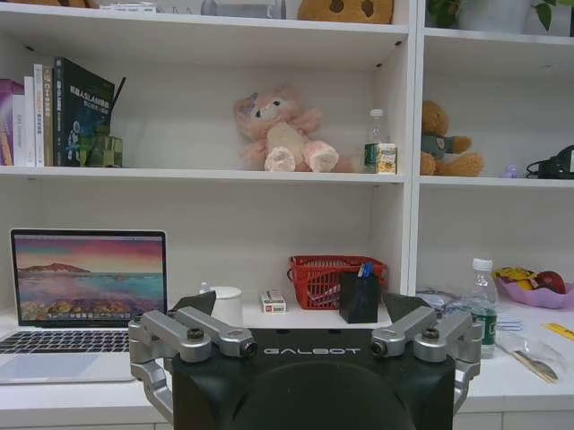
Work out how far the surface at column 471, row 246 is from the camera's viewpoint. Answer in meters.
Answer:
1.105 meters
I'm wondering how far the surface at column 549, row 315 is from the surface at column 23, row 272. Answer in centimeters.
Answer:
121.8 centimeters
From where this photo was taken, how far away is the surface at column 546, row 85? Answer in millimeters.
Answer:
1091 millimeters
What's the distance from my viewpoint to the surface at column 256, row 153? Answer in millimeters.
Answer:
944 millimeters
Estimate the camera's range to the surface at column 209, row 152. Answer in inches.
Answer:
40.3 inches
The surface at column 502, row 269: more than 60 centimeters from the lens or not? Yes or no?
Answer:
yes
